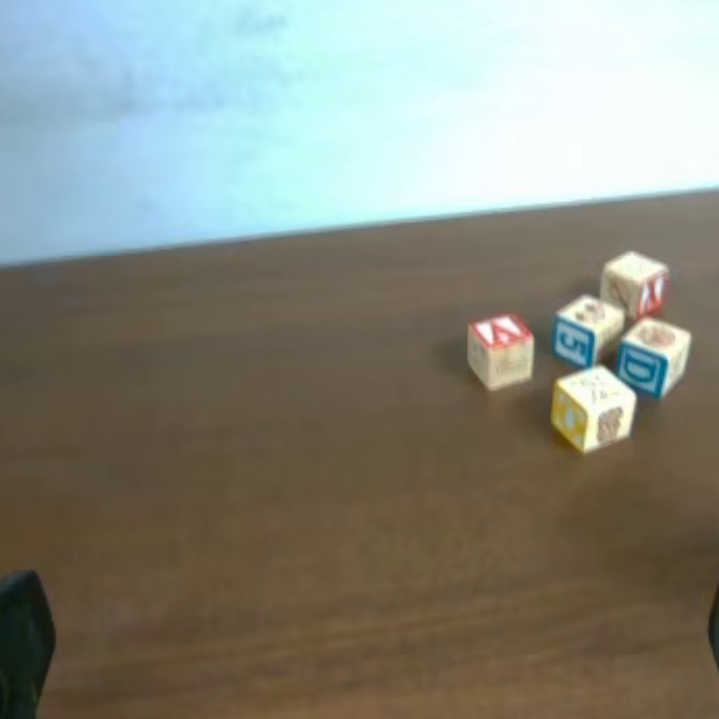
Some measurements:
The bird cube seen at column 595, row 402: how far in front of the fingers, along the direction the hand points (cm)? 23.5 centimetres.
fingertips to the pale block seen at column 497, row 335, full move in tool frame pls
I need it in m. It's 0.067 metres right, 0.090 metres down and 0.301 metres forward in the gripper's frame.
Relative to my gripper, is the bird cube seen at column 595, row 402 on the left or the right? Looks like right.
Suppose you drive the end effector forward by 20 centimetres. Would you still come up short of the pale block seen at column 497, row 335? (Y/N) Y.
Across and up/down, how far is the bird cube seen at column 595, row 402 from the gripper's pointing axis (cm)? The alignment correction needed for the bird cube seen at column 595, row 402 in the gripper's own frame is 10.8 centimetres right and 9.9 centimetres down.
